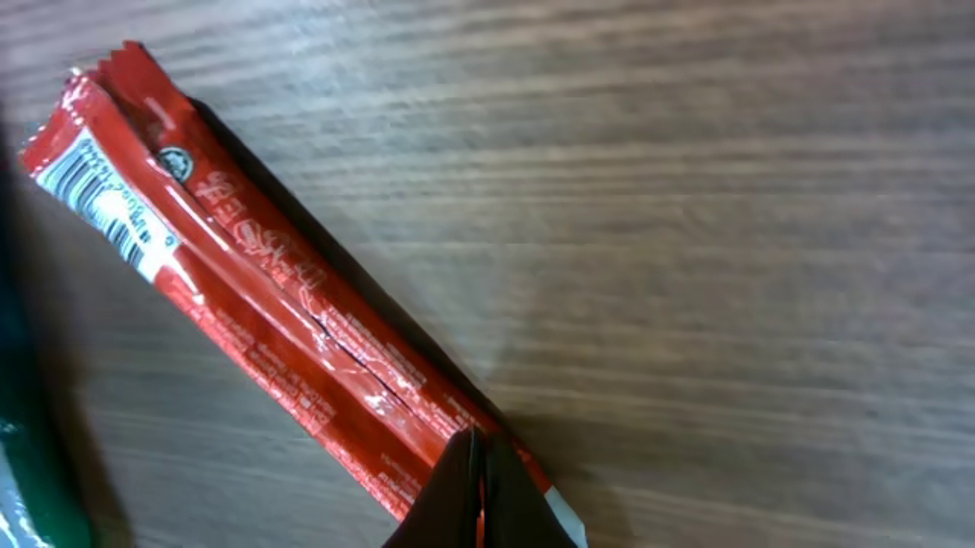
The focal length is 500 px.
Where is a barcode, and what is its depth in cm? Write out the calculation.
Position in the image: (83, 180)
Opposite edges: (62, 155), (167, 257)
Apparent span = √((167 - 62)² + (257 - 155)²) = 146 px
True span ≈ 2.9 cm
Depth = focal length × true span / apparent span = 500 × 2.9 / 146 = 9.9 cm
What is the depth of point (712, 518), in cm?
9.2
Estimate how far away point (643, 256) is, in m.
0.081
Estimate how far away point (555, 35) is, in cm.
7.5
